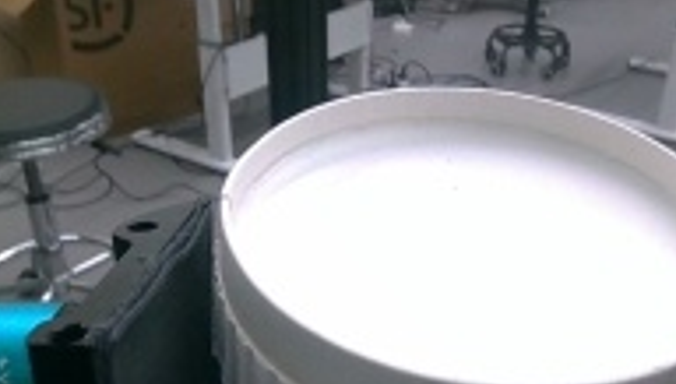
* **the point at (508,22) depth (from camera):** 3.966 meters
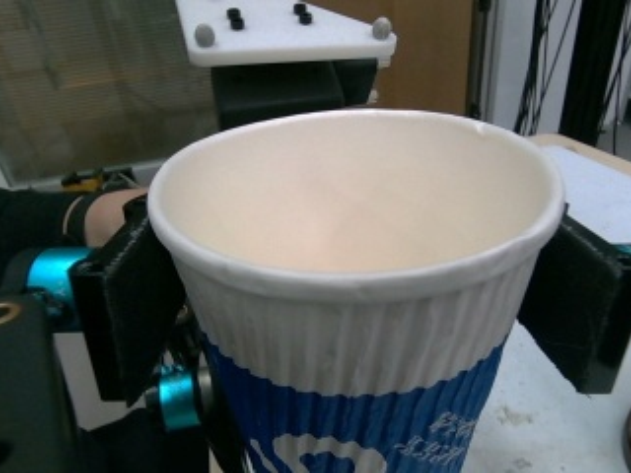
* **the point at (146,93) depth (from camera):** 1.940 meters
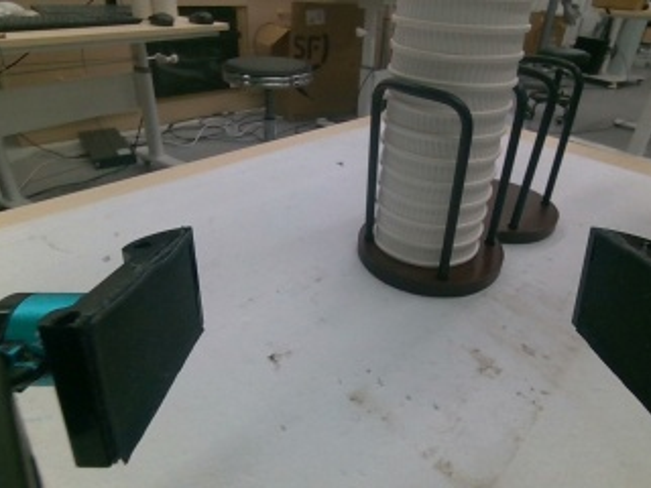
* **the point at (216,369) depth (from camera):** 0.236 meters
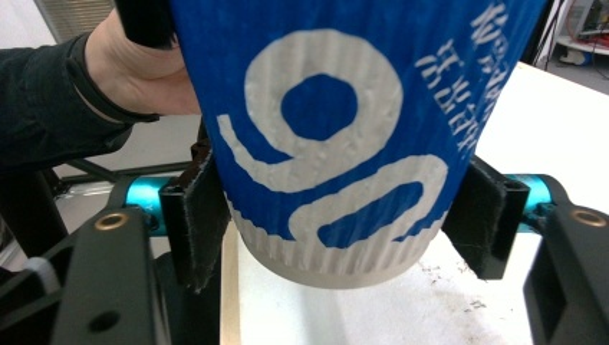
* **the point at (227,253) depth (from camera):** 0.267 meters
